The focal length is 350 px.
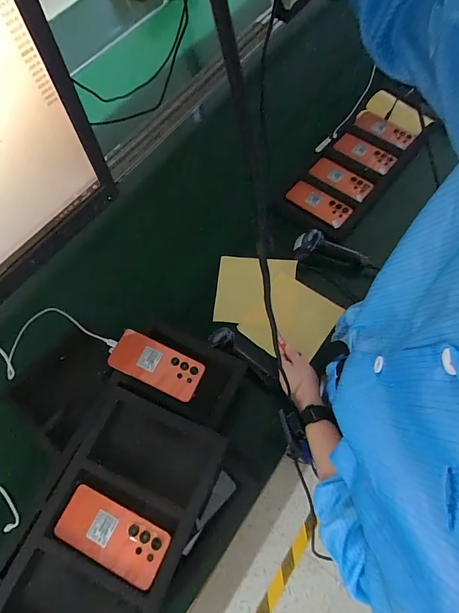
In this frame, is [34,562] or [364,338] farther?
[34,562]

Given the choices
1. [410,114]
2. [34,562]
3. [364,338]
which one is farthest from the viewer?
[410,114]

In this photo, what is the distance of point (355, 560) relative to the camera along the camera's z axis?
391 mm

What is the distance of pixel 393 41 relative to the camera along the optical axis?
1.084ft

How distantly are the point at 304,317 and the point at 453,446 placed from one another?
59.0 cm

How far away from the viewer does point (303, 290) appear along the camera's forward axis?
2.754ft

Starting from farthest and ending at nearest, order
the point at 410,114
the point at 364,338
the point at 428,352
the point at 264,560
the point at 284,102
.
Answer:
1. the point at 264,560
2. the point at 410,114
3. the point at 284,102
4. the point at 364,338
5. the point at 428,352

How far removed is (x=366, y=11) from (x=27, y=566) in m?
0.79

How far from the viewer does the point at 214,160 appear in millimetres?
938

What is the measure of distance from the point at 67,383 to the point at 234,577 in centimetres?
98.2

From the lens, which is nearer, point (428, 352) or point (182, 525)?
point (428, 352)

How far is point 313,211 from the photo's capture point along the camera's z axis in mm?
900

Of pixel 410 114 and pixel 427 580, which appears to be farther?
pixel 410 114

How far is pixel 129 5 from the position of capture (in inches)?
48.59

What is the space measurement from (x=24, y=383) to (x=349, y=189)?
85.9 centimetres

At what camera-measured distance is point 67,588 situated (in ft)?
1.64

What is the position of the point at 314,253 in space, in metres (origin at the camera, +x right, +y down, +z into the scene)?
(0.202, -0.124, 0.833)

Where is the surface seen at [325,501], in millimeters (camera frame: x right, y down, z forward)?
(121, 246, 446)

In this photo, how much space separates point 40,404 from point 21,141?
51.4cm

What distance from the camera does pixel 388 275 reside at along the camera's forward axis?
0.40 m

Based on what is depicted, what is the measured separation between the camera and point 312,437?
0.53 meters

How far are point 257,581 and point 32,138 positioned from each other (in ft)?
4.68

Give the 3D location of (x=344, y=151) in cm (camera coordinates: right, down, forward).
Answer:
(31.2, -42.2, 95.8)
